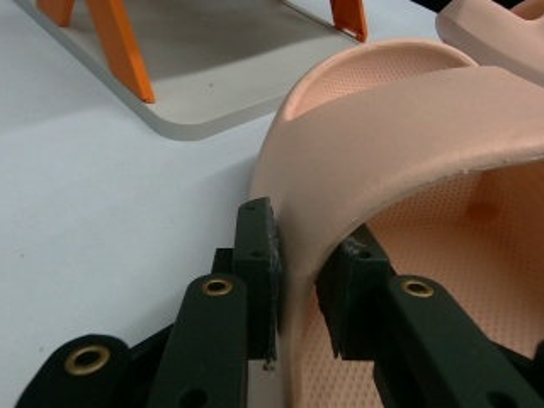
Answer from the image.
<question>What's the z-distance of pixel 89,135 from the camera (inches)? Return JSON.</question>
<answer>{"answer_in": 7.9}</answer>
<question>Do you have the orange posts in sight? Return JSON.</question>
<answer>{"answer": true}</answer>
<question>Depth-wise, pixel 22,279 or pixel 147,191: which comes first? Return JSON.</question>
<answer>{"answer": "pixel 22,279"}</answer>
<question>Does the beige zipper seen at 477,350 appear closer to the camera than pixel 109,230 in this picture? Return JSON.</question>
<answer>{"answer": null}</answer>
